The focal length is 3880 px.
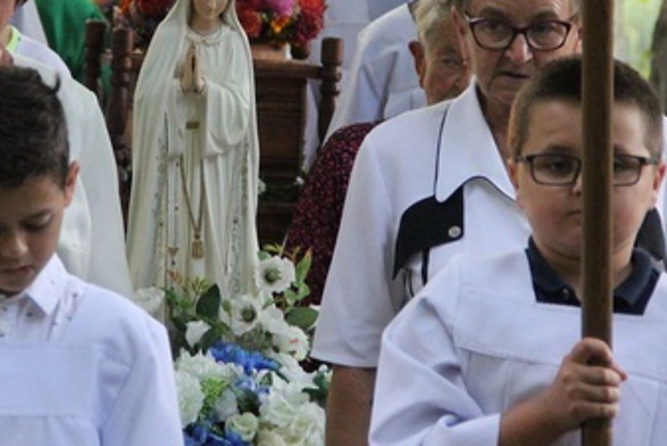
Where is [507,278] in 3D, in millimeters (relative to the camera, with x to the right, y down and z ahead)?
(275, 87, 6138)

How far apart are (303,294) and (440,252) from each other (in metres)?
2.04

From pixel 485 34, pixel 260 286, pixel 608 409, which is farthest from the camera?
pixel 260 286

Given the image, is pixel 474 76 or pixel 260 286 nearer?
pixel 474 76

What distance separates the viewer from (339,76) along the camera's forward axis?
10.5 meters

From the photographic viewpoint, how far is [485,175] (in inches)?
274

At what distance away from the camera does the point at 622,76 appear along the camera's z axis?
6.23 meters

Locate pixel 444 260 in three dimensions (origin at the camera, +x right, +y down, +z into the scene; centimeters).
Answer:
(20, 7, 685)

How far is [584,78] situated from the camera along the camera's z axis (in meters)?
5.60

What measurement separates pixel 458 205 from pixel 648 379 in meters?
1.05

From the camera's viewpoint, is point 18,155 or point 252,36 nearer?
point 18,155

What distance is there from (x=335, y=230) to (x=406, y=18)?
5.41 ft

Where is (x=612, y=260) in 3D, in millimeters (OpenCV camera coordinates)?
(420, 56, 5854)

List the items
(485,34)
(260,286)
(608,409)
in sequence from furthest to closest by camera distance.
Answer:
(260,286) → (485,34) → (608,409)

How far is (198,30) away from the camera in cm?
949

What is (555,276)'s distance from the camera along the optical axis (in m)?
6.08

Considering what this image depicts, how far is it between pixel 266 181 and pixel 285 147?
0.38 ft

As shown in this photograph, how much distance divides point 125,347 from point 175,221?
325cm

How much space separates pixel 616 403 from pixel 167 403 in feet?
2.49

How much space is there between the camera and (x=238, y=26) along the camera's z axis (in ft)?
31.4

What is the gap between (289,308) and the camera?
8.97 m

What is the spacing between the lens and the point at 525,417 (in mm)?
5844

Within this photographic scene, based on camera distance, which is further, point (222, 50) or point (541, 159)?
point (222, 50)
